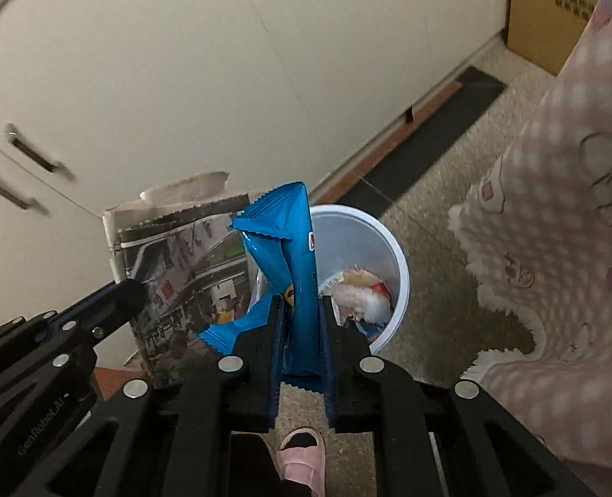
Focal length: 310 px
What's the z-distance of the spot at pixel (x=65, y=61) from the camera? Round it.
22 cm.
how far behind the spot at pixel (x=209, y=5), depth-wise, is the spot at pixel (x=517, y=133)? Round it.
39 cm, approximately.
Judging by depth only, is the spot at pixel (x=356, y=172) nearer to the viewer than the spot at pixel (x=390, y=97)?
No
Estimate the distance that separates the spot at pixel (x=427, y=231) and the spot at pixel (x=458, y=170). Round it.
Straight line: 19 cm.
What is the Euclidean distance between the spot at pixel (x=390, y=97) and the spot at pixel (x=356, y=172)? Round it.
I get 21 cm.
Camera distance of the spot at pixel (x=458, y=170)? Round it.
70 cm or so.
